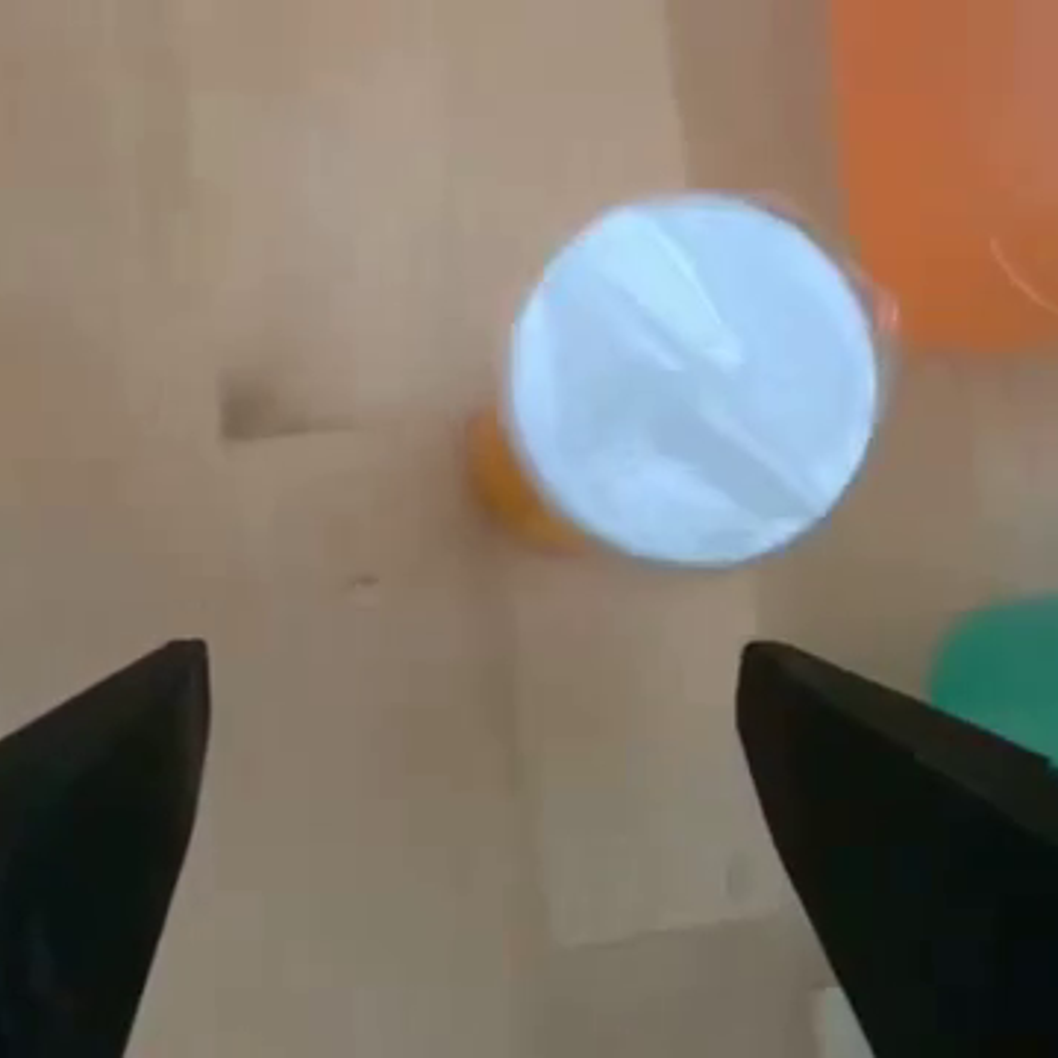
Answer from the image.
Moving sideways at a steady speed, the white cap at x=692, y=368 would exit the picture quickest by heading which way, left or right?
A) right
B) left
A
Turning the photo upside down by spinning it 180 degrees, on which side would the white cap at x=692, y=368 appear, left or right?
A) right
B) left
B
